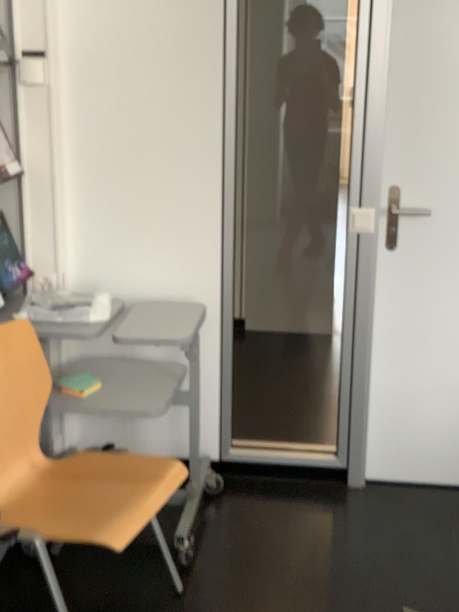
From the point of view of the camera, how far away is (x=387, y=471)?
3.08 m

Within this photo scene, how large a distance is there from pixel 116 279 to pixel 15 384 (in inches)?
27.3

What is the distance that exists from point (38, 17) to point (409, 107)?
1268 millimetres

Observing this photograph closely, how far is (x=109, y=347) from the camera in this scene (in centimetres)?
266

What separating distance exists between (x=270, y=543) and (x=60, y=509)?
855 mm

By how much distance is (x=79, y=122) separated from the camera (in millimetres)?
2731

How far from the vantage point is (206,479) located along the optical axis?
2.79 meters

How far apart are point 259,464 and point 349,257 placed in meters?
0.89

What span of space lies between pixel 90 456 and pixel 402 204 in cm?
132

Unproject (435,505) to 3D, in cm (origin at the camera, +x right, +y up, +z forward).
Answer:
(74, -71, 296)

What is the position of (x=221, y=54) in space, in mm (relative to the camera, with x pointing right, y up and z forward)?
(-25, 822, 2586)

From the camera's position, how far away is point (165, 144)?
2.73 m

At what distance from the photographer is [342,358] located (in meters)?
2.91

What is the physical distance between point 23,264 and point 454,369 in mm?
1574

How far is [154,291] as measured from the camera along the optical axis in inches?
114

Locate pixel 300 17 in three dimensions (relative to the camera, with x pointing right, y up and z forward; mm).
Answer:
(366, 1482, 4035)

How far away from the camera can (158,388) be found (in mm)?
2719

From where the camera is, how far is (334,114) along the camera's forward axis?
13.6 ft
